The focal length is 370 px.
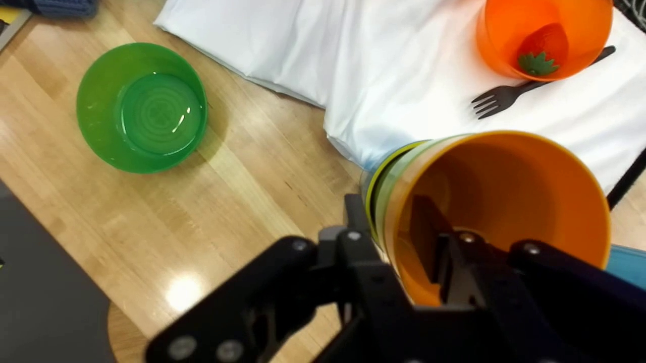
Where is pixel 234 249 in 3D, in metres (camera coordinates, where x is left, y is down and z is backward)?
(0.096, 0.073, -0.398)

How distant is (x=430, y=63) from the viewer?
1.265 ft

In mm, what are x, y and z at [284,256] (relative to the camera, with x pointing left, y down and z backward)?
(12, 23, -112)

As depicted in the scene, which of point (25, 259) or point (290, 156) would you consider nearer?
point (290, 156)

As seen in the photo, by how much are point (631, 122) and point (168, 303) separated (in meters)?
0.528

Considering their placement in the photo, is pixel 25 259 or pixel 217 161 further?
pixel 25 259

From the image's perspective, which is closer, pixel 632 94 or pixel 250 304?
pixel 250 304

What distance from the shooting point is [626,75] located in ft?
1.271

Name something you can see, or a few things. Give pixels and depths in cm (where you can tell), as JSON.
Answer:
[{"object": "white cloth", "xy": [398, 85], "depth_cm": 38.7}, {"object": "green bowl", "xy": [161, 116], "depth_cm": 38.8}, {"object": "orange tumbler", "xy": [509, 201]}]

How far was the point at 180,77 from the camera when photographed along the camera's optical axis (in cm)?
37.9

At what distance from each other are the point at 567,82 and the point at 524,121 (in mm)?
60

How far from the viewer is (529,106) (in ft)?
1.275

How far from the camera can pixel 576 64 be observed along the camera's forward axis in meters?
0.351

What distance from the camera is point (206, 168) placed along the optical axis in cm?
39.3

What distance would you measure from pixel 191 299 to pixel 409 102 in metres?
0.315

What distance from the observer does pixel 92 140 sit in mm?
349

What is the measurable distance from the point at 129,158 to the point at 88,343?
1445mm

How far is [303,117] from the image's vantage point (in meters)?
0.390
